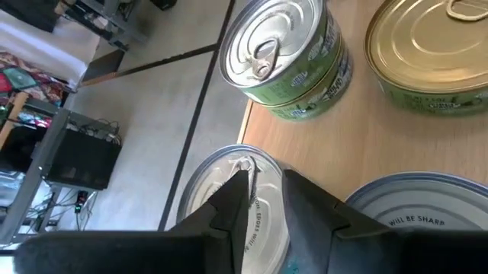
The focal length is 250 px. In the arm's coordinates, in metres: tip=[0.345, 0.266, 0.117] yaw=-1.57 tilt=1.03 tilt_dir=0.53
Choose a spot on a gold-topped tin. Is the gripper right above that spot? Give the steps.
Gold-topped tin: pixel (434, 46)
Going straight down, the gripper lands at: (339, 211)
Error right in the picture ~ 0.078 m
Error up in the picture ~ 0.071 m
Picture right, in the arm's axes = (cos(yaw), sin(yaw)) = (cos(-1.57), sin(-1.57)) = (0.001, -1.000)
Picture up, in the arm's axes = (-sin(yaw), cos(yaw)) = (1.000, 0.001)
Move = error right * picture right + error up * picture up = 0.078 * (0.001, -1.000) + 0.071 * (1.000, 0.001) = (0.071, -0.078) m
Goal = tip + move = (0.345, 0.266) + (0.071, -0.078) = (0.416, 0.188) m
Distance to move = sqrt(0.071**2 + (-0.078)**2) = 0.105 m
Lined up (within 0.02 m)? 0.105 >= 0.02, so no
